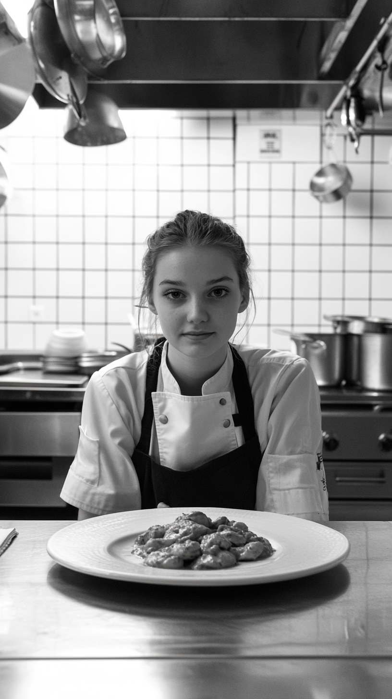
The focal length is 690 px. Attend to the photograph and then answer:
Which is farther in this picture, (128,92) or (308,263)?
(308,263)

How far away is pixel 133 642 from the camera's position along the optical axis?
52 centimetres

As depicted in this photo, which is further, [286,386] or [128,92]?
[128,92]

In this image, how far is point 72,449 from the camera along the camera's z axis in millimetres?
2188

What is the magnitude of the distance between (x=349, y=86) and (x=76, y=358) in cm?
135

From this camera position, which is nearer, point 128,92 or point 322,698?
point 322,698

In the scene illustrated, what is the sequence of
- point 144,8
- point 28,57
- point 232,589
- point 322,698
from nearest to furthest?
point 322,698 → point 232,589 → point 28,57 → point 144,8

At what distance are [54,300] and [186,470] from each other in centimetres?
195

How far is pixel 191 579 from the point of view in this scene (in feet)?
1.96

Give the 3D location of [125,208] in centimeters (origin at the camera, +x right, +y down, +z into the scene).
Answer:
(-30, -61, 296)

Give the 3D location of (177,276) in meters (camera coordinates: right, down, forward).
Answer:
(-0.03, -0.12, 1.13)

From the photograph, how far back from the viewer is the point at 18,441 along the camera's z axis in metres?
2.20

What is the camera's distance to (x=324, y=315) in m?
2.75

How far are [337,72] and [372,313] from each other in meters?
1.14

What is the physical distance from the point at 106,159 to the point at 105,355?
0.90m

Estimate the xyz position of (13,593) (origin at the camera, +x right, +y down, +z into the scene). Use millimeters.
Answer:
(-168, 224, 630)

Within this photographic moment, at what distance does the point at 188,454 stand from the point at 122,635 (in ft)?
2.11

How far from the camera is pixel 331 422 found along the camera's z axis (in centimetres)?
215

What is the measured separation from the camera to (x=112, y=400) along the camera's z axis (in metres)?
1.18

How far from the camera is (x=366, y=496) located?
2141mm

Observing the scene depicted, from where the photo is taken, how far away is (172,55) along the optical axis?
2082 mm

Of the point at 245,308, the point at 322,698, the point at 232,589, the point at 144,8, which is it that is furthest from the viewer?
the point at 144,8

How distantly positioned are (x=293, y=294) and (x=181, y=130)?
0.85 meters
